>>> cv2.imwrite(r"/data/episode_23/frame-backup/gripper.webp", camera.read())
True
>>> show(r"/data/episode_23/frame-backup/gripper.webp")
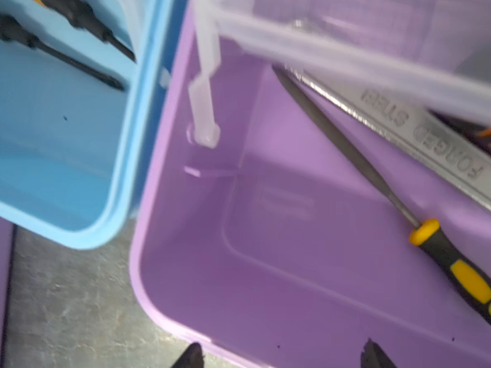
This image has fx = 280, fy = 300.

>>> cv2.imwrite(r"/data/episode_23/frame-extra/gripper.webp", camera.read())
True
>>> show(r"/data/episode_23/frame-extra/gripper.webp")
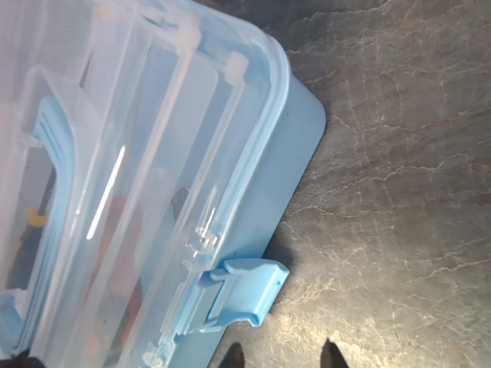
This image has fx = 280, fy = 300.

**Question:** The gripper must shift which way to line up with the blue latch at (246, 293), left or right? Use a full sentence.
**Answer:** To bring the tool in line with the blue latch at (246, 293), nudge it left.

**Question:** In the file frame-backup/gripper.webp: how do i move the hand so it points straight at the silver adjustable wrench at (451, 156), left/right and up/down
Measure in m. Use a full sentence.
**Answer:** For a straight-on approach to the silver adjustable wrench at (451, 156), shift the end effector 0.089 m right and 0.044 m up.

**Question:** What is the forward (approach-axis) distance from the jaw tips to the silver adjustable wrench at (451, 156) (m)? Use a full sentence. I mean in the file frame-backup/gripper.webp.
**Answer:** The approach-axis offset between the TCP and the silver adjustable wrench at (451, 156) is 0.078 m.

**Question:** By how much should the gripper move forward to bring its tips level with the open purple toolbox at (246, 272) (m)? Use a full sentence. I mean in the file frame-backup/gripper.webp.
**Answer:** The forward distance from the fingertips along the tool axis to the open purple toolbox at (246, 272) is 0.064 m.

